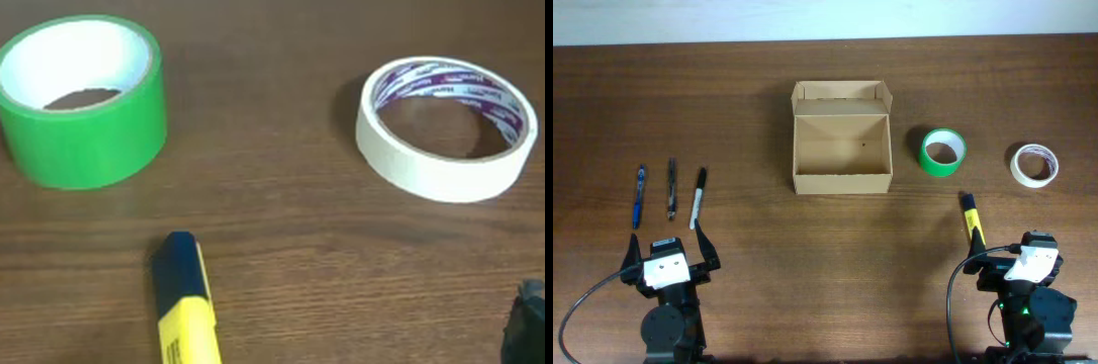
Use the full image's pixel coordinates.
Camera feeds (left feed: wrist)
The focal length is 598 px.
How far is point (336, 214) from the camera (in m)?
0.29
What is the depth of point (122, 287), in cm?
26.7
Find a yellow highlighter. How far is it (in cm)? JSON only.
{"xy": [189, 346], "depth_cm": 22.5}
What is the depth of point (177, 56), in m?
0.40
